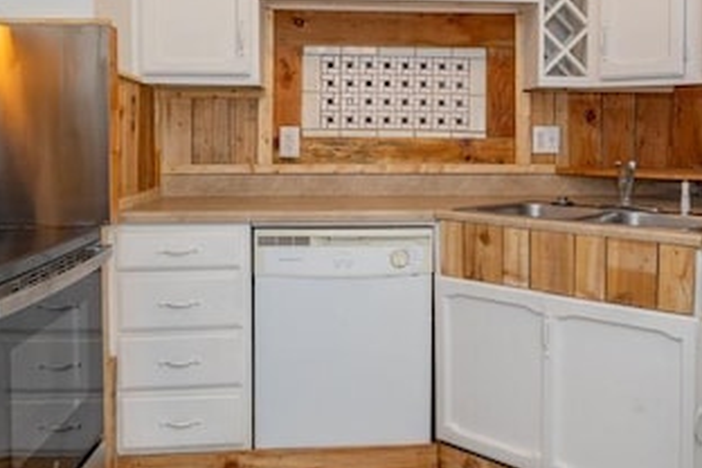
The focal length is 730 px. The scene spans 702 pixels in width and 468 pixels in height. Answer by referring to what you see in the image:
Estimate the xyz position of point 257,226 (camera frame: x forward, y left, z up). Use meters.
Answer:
(2.45, 0.30, 0.03)

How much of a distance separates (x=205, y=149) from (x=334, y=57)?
24.9 inches

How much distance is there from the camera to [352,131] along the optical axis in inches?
118

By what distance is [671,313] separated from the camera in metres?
1.92

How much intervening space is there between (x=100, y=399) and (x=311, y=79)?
140 centimetres

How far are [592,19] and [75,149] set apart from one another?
1836mm

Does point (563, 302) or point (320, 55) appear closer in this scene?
point (563, 302)

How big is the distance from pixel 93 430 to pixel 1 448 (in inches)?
23.6

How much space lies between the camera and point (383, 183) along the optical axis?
117 inches

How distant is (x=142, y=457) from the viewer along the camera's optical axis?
8.34 ft

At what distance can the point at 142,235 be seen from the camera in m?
2.44

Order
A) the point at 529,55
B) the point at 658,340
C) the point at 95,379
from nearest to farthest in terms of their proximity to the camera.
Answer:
the point at 658,340 < the point at 95,379 < the point at 529,55

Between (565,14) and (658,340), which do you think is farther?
(565,14)

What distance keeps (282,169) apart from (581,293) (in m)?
1.33

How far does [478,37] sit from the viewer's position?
293 cm

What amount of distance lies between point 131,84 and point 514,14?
1507 millimetres

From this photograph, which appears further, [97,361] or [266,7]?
[266,7]

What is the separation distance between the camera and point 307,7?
9.31 ft

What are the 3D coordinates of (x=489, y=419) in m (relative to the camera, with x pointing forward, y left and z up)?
(2.40, -0.45, -0.59)

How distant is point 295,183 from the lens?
2.98 m

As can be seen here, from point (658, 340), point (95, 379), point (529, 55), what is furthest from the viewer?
point (529, 55)

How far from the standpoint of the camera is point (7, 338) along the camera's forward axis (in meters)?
1.73

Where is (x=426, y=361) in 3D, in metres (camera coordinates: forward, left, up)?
(2.50, -0.26, -0.42)
